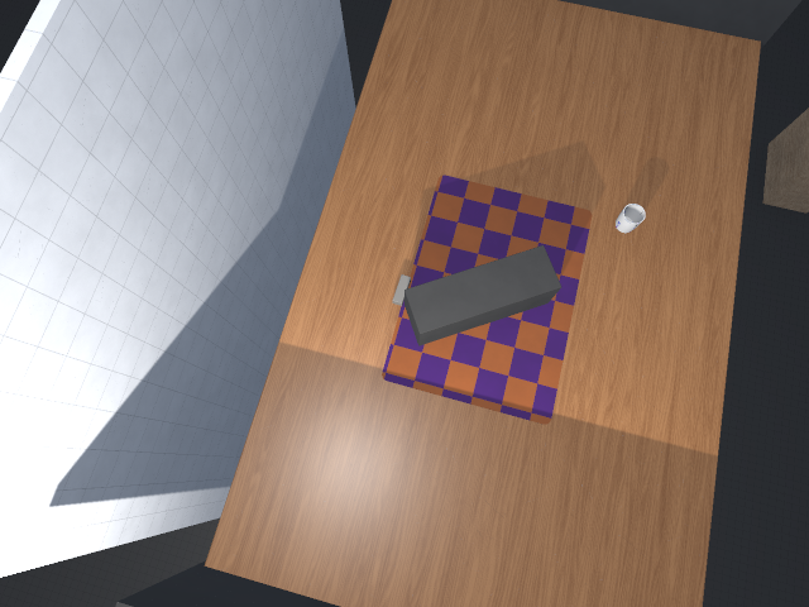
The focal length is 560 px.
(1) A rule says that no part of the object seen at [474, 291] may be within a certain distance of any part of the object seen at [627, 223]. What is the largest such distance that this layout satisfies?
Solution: about 18.3 centimeters
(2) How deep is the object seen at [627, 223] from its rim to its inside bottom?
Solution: about 4.7 centimeters
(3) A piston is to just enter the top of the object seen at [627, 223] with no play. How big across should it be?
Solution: about 3.8 centimeters
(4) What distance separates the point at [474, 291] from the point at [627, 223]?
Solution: about 33.8 centimeters
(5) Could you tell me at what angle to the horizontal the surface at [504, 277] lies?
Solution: about 0°
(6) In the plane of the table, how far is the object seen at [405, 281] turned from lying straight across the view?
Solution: about 72°
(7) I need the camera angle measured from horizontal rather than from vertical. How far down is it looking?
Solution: about 74°
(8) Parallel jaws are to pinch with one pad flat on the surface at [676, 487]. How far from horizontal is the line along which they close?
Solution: about 90°
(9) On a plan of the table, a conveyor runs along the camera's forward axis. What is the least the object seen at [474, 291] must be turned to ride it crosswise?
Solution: about 19°
